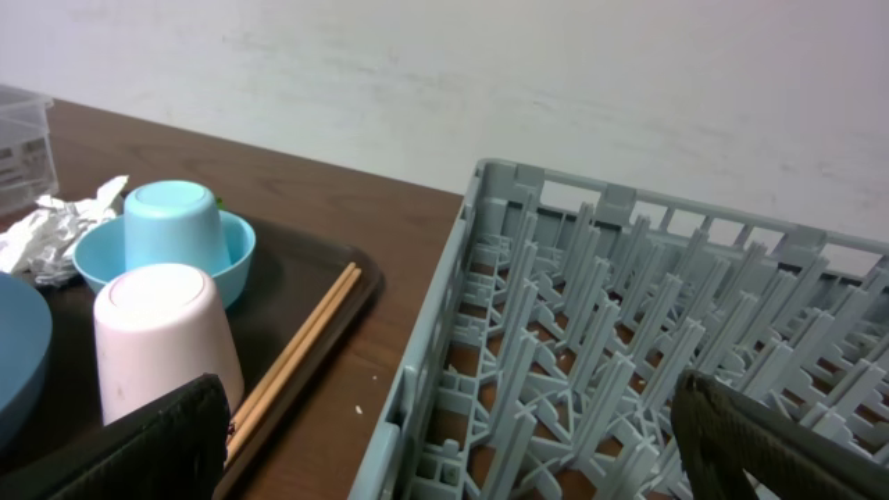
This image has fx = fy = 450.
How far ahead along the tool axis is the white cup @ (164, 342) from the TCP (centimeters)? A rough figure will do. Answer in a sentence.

Looking down the gripper's axis, the fingertips are behind the white cup @ (164, 342) by 11 centimeters.

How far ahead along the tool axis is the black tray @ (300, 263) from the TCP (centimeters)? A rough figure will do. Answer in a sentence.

Looking down the gripper's axis, the fingertips are behind the black tray @ (300, 263) by 30 centimeters.

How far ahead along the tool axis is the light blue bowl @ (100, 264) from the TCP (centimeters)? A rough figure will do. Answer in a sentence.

Looking down the gripper's axis, the fingertips are behind the light blue bowl @ (100, 264) by 21 centimeters.

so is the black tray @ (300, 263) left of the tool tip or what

Yes.

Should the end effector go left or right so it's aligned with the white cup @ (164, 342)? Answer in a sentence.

With the gripper as reference, the white cup @ (164, 342) sits to the left.

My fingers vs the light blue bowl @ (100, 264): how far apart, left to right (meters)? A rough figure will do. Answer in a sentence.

With respect to the gripper tips, the lateral displacement of the light blue bowl @ (100, 264) is 0.24 meters left.

